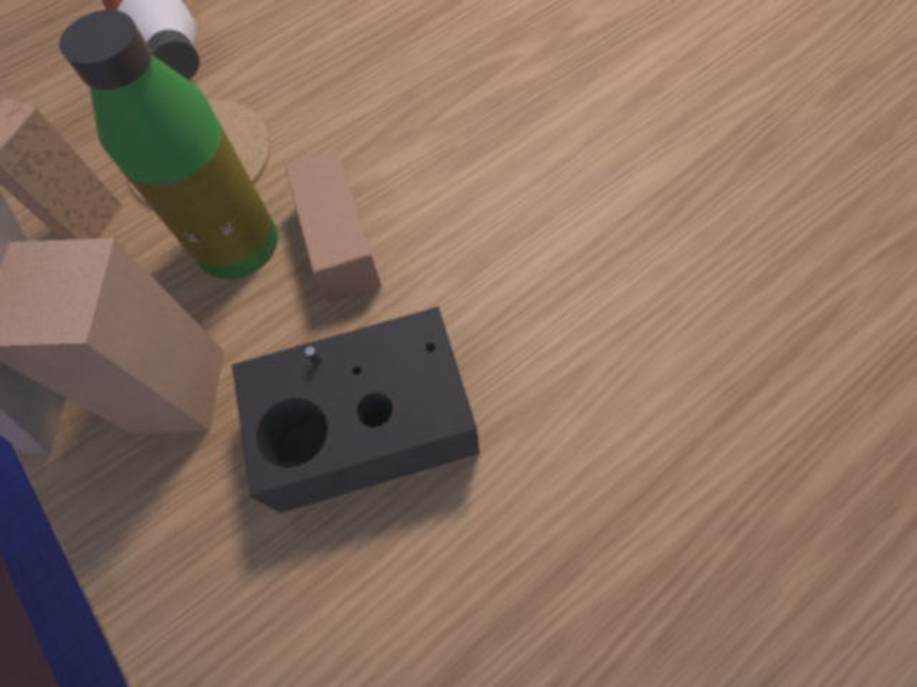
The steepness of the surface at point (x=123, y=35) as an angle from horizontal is 1 deg.
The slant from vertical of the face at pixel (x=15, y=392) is 20 deg.
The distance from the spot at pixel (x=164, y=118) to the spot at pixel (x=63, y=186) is 13 cm.
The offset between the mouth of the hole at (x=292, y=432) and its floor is 3 cm.
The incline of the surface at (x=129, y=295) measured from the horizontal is 90 deg.
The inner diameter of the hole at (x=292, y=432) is 3 cm.
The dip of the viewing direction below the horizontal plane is 65 deg.
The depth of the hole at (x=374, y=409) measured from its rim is 3 cm.
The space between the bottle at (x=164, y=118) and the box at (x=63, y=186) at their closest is 6 cm.
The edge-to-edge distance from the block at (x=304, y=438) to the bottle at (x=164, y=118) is 8 cm.
